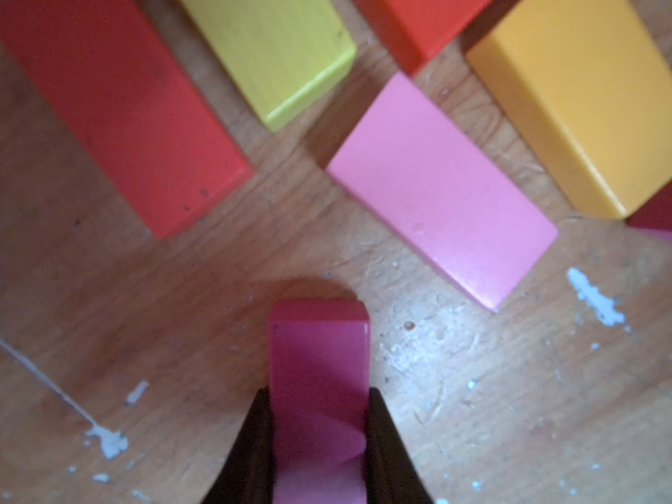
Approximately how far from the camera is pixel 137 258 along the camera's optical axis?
0.264 feet

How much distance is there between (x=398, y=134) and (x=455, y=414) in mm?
89

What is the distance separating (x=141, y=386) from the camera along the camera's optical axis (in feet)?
0.289

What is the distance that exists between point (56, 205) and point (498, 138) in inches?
5.05

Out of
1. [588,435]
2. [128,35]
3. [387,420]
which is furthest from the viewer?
[588,435]

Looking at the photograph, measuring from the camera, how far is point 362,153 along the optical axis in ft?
0.221

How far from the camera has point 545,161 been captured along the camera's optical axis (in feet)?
0.272

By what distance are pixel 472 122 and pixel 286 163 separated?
54 mm

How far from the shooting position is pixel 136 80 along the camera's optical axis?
0.201 feet

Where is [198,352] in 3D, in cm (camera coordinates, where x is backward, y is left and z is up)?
(-8.8, 4.4, -3.0)

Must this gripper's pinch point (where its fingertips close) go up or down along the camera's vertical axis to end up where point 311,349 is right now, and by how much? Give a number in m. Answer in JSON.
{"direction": "up", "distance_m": 0.023}

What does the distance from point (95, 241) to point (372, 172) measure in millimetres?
81

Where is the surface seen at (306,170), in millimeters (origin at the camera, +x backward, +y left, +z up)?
(-80, 9, 22)

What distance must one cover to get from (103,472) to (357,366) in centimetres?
9.5

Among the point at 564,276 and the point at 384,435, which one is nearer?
the point at 384,435

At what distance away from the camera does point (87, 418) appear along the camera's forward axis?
0.289 ft

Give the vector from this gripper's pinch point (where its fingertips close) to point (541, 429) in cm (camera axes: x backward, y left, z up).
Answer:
(-0.9, -7.8, -1.1)

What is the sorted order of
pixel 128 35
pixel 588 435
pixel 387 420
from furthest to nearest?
pixel 588 435 → pixel 387 420 → pixel 128 35

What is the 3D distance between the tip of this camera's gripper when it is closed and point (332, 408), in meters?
0.018

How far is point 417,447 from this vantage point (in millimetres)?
102

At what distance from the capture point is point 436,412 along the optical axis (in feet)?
0.329

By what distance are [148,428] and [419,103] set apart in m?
0.121

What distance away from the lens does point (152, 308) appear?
8.4 centimetres

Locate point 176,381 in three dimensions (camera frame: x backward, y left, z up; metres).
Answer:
(-0.089, 0.052, -0.039)

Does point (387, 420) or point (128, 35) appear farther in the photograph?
point (387, 420)

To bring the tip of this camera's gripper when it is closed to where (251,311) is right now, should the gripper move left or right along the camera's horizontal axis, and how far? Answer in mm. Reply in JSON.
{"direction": "left", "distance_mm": 20}

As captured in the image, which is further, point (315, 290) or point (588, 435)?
point (588, 435)
